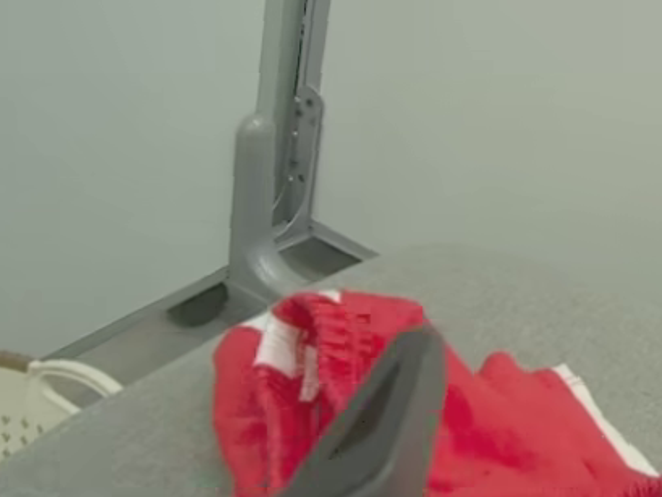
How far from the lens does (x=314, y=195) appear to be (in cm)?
103.7

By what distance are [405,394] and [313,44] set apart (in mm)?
899

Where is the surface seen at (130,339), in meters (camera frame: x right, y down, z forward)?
(-0.189, 0.091, 0.857)

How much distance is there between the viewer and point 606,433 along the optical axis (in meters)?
0.306

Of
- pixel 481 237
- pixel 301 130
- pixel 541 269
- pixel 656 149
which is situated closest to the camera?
pixel 541 269

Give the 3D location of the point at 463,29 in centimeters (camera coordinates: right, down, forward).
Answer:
(13.4, -22.5, 82.7)

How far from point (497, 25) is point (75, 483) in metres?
0.638

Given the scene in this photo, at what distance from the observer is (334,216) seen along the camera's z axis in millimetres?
1029

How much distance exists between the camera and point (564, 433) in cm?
28.2

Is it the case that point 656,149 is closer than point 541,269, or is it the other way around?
point 541,269

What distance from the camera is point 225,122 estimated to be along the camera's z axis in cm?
82.9

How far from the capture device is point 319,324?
0.277 metres

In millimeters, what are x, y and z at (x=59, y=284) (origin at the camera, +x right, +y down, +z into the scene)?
(-219, 32, 752)

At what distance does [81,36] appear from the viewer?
66.9 cm

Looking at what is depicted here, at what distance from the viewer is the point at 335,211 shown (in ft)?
3.369

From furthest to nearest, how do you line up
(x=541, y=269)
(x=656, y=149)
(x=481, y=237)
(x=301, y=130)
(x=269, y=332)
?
1. (x=301, y=130)
2. (x=481, y=237)
3. (x=656, y=149)
4. (x=541, y=269)
5. (x=269, y=332)

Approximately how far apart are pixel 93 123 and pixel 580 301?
0.441m

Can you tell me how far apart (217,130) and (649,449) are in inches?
23.36

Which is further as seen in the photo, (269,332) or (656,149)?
(656,149)

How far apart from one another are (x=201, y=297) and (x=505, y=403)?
2.134ft

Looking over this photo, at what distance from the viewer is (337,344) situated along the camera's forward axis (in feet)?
0.899

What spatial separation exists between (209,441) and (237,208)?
0.589m

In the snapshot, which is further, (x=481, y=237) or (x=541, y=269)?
(x=481, y=237)
